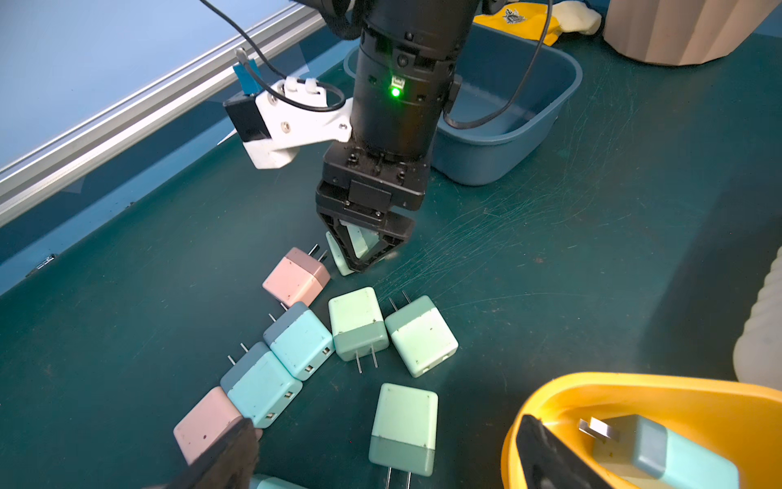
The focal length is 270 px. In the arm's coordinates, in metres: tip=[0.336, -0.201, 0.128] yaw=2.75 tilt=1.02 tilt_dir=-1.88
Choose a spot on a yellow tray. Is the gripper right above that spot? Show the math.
Yellow tray: pixel (693, 403)
Spot straight below the gripper: (404, 426)
Gap right in the image ≈ 0.150 m
Gap up in the image ≈ 0.008 m
Image right, in the arm's axes = (cos(yaw), sin(yaw)) = (cos(2.75), sin(2.75)) = (-0.924, 0.382)
Image up, in the arm's axes = (-sin(yaw), cos(yaw)) = (-0.382, -0.924)
Move = gap right × image right + gap up × image up = 0.150 × (-0.924, 0.382) + 0.008 × (-0.382, -0.924) = (-0.142, 0.050) m
Target = tip + move = (0.336, -0.201) + (-0.142, 0.050) = (0.194, -0.151) m
Length of the move = √((-0.142)² + 0.050²) = 0.151 m
Lined up (within 0.02 m)? 0.151 ≥ 0.02, so no
